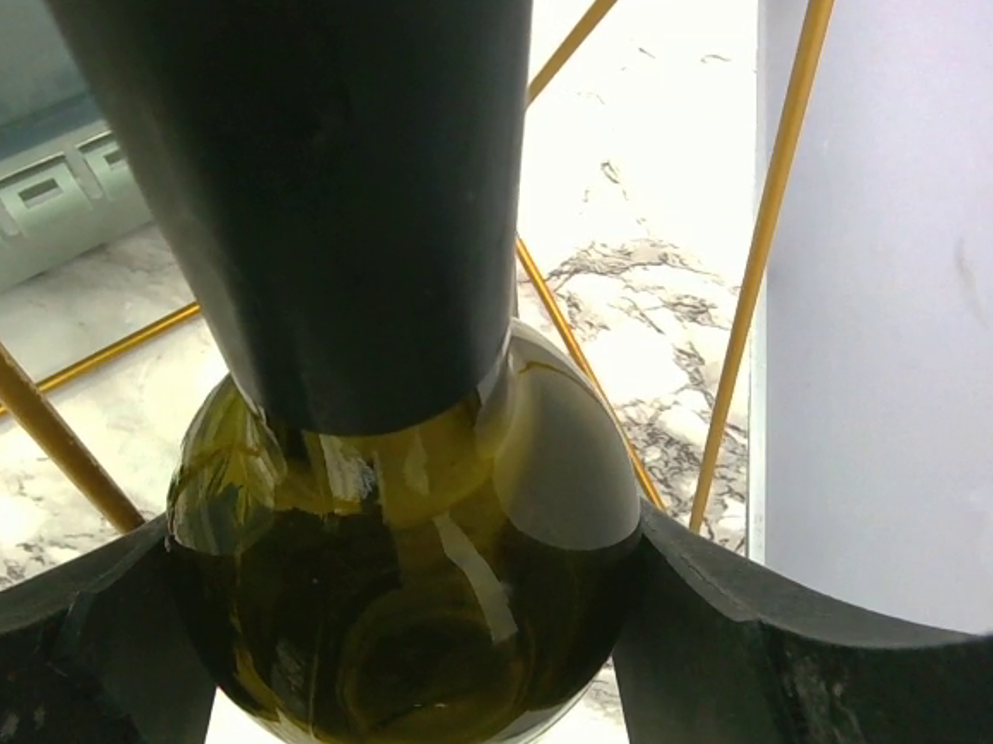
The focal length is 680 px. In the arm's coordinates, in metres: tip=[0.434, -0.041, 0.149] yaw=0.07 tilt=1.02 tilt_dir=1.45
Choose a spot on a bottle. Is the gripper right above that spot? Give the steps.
Bottle: at (403, 506)
Where the gripper would land: (423, 495)
Offset right in the image ≈ -0.018 m
Offset up in the image ≈ -0.001 m
Image right, in the arm's axes = (cos(yaw), sin(yaw)) = (cos(0.07), sin(0.07)) = (0.998, 0.070)
Image up, in the arm's axes = (-sin(yaw), cos(yaw)) = (-0.070, 0.998)
Move = offset right × image right + offset up × image up = -0.018 × (0.998, 0.070) + (-0.001) × (-0.070, 0.998) = (-0.018, -0.002) m
New position = tip + move = (0.434, -0.041) + (-0.018, -0.002) = (0.416, -0.043) m
Distance to move = √((-0.018)² + (-0.002)²) = 0.018 m
Lined up (within 0.02 m)? 0.018 < 0.02, so yes
